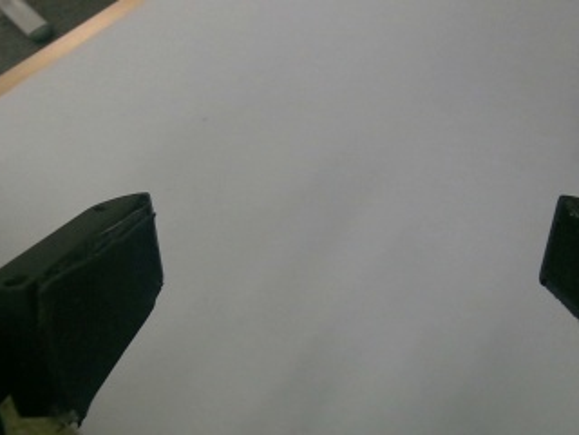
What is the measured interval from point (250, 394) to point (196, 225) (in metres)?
0.11

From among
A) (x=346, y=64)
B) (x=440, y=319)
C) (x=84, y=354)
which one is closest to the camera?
(x=84, y=354)

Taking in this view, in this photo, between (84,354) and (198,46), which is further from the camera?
(198,46)

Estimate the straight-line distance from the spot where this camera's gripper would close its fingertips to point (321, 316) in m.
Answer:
0.13

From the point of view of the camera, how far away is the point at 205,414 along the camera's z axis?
0.21 m

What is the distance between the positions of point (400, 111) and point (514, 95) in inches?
3.38

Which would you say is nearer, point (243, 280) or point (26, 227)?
point (243, 280)

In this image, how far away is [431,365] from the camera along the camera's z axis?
0.21 meters

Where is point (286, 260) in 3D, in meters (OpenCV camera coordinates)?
(-0.001, 0.026, 0.242)

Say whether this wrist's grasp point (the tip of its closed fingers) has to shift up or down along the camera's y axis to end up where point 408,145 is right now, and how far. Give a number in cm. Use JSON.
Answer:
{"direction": "up", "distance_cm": 5.7}

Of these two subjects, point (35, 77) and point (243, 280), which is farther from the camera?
point (35, 77)

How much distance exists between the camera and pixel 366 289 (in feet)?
0.76

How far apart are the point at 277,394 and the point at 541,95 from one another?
272 millimetres

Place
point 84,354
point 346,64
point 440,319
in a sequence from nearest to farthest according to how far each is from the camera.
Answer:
1. point 84,354
2. point 440,319
3. point 346,64

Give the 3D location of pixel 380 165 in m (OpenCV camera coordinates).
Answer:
(0.062, -0.035, 0.259)

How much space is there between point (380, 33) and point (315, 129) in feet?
0.34

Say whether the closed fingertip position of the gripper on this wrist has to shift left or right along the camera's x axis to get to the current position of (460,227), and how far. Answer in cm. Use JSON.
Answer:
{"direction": "right", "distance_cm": 8.8}

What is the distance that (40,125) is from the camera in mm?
298

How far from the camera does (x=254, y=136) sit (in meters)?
0.28

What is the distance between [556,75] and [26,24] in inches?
58.57

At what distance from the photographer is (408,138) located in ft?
0.87

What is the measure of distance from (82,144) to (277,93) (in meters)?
0.14

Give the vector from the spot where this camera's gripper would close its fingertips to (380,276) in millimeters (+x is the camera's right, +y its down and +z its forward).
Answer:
(35, 28, 121)

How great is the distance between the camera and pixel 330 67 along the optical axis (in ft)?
0.96

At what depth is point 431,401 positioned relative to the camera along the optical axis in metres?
0.20

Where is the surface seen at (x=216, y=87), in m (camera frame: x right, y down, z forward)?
(-0.053, -0.096, 0.297)

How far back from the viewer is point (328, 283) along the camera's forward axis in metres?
0.23
